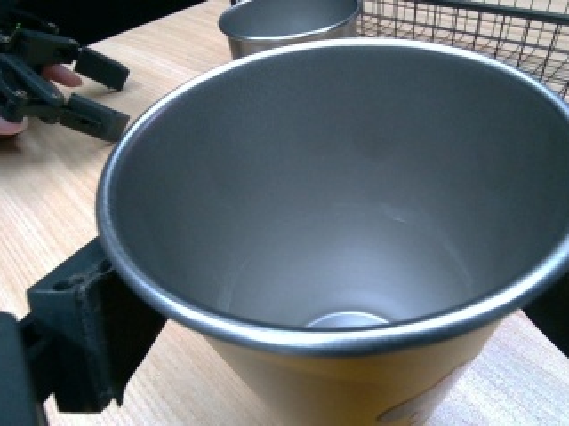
Are the camera and pixel (299, 295) separated by more than 200 mm? Return JSON.
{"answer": false}
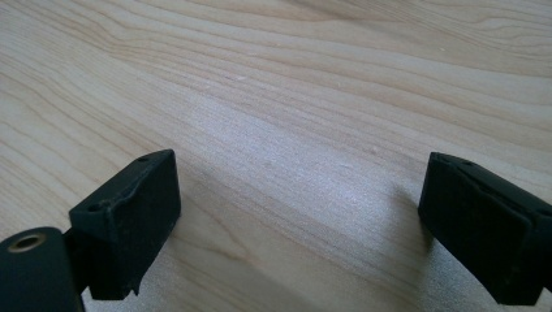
Are the camera and pixel (439, 271) separated by more than 60 mm? Return JSON.
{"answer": true}
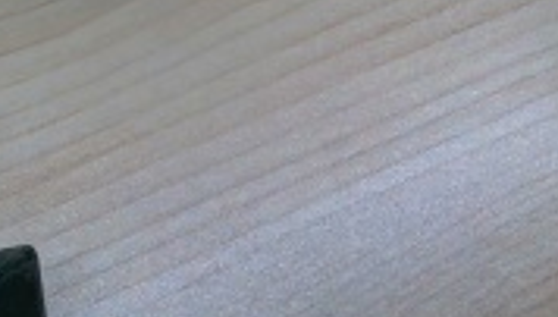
Are the camera and pixel (349, 205) separated by more than 270 mm? Return JSON.
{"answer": false}
